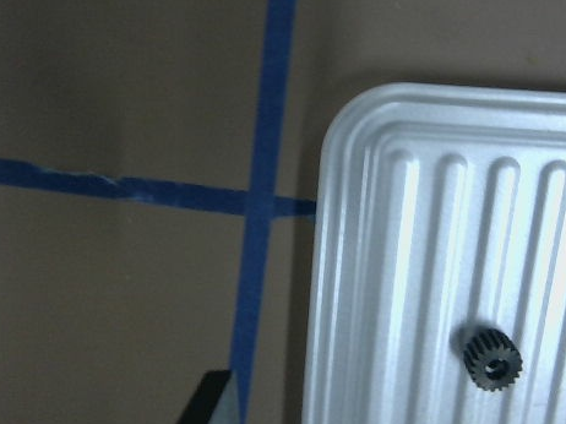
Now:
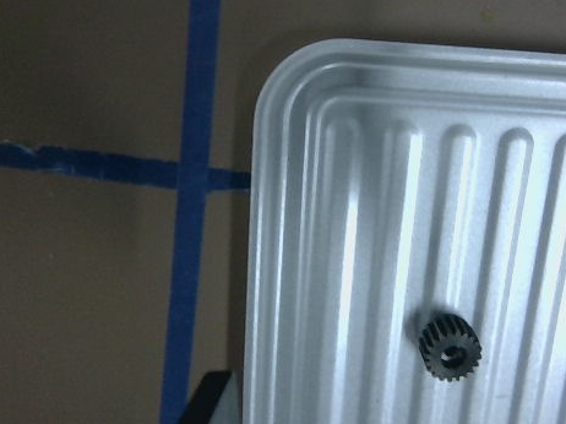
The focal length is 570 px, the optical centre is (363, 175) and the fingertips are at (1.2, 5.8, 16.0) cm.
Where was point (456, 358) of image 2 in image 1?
[499, 370]
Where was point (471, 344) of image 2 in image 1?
[513, 358]
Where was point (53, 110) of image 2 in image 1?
[135, 145]
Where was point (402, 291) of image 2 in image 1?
[449, 308]
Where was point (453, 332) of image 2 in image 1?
[497, 346]
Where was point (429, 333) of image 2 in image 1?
[474, 347]
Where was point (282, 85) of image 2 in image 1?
[346, 122]
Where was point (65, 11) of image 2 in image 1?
[150, 55]
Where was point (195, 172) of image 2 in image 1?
[262, 200]
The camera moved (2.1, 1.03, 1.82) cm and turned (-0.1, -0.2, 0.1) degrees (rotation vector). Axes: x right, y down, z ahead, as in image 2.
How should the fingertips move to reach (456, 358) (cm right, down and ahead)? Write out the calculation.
Same point in image 1: (499, 370)
Lens distortion: small
Corrected for the turn = (499, 370) rotated by (0.1, 0.2, -0.1) degrees = (501, 369)
Parallax in x = 501 − 456 = 45 px
Pixels from centre = 501 − 363 = 138 px
Depth = (focal length × move right − pixels from centre × move ahead) / parallax = (570 × 2.1 − 138 × 1.82) / 45 = (1197 − 251.16) / 45 = 945.84 / 45 = 21.0 cm
Right of the camera = (x − centre x) × depth / focal length = (456 − 363) × 21.0 / 570 = 3.4 cm
Down from the camera = (y − centre y) × depth / focal length = (358 − 175) × 21.0 / 570 = 6.7 cm
Offset = (right, down, depth) − fingertips = (3.4, 6.7, 21.0) − (1.2, 5.8, 16.0) = (2.2, 0.9, 5.0) cm
Between the fingers? no
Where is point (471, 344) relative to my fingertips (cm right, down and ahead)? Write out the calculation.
Same point in image 1: (513, 358)
Lens distortion: small
Corrected for the turn = (513, 358) rotated by (0.1, 0.2, -0.1) degrees = (515, 357)
Parallax in x = 515 − 471 = 44 px
Pixels from centre = 515 − 363 = 152 px
Depth = (focal length × move right − pixels from centre × move ahead) / parallax = (570 × 2.1 − 152 × 1.82) / 44 = (1197 − 276.64) / 44 = 920.36 / 44 = 20.9 cm
Right of the camera = (x − centre x) × depth / focal length = (471 − 363) × 20.9 / 570 = 4.0 cm
Down from the camera = (y − centre y) × depth / focal length = (344 − 175) × 20.9 / 570 = 6.2 cm
Offset = (right, down, depth) − fingertips = (4.0, 6.2, 20.9) − (1.2, 5.8, 16.0) = (2.8, 0.4, 4.9) cm
Between the fingers? no
